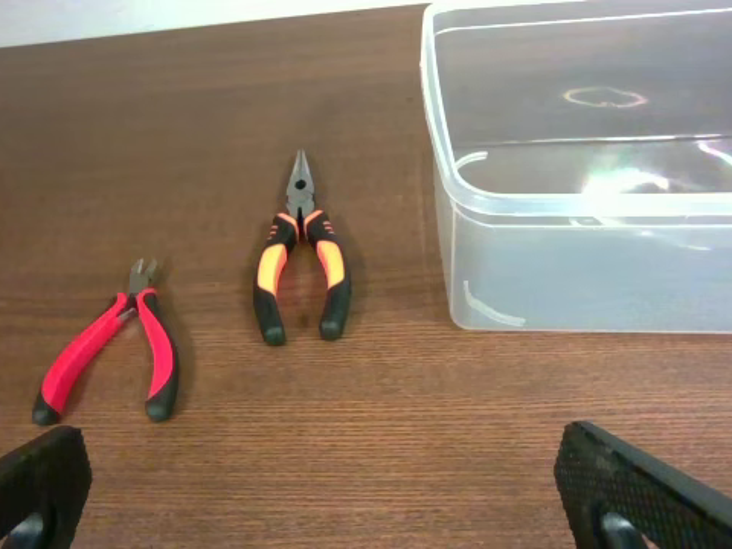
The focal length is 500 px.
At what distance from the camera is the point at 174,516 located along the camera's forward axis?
20.5cm

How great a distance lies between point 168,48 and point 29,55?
0.563ft

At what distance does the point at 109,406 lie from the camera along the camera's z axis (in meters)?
0.240

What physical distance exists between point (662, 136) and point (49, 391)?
0.401 m

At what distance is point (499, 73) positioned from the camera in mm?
325

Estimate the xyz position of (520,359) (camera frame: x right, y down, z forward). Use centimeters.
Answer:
(7.6, 4.2, 25.1)

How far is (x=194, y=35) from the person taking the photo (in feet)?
1.758

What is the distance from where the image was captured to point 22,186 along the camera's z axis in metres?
0.368

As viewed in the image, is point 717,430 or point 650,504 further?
point 717,430

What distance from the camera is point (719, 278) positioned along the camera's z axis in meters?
0.203

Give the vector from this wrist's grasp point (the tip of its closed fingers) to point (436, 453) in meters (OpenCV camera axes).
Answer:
(0.040, 0.045, 0.126)

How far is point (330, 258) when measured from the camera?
0.279 metres

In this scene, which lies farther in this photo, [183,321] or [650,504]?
[183,321]

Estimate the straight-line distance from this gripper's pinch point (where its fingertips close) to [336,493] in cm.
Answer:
13.0

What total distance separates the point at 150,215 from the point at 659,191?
1.107 ft

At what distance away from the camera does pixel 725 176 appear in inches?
13.12

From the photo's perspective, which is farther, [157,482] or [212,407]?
[212,407]

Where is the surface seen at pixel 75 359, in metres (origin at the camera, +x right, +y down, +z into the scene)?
(-0.154, 0.045, 0.249)

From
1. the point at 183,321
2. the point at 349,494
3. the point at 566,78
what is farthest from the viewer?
the point at 566,78

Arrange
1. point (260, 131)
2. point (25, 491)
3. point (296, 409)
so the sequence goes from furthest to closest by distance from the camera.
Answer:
point (260, 131), point (296, 409), point (25, 491)

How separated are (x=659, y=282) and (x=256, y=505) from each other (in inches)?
7.57

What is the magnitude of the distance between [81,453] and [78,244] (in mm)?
275

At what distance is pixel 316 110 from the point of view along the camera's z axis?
0.415m

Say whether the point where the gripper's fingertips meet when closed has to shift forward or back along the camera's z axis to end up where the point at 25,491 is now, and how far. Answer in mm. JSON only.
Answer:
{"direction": "back", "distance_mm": 23}

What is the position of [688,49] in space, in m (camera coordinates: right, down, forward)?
(0.188, -0.131, 0.303)

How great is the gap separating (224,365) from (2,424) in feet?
0.380

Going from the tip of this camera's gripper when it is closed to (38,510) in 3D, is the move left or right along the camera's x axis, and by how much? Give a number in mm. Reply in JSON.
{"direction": "left", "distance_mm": 45}
